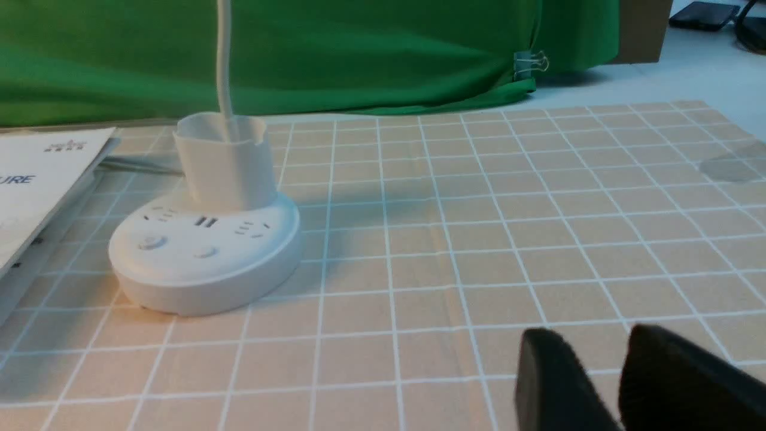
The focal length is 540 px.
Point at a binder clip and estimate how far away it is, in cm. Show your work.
Position in the image: (531, 61)
Opposite edges: (513, 66), (548, 64)
Apparent span = sqrt((548 - 513)^2 + (66 - 64)^2) = 35 px
Actual span ≈ 4.1 cm
Depth = focal length * actual span / apparent span = 540 * 4.1 / 35 = 63.3 cm
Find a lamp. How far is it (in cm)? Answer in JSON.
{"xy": [203, 257], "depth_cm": 35.8}
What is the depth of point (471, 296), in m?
0.366
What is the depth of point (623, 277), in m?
0.379
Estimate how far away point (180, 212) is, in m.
0.405
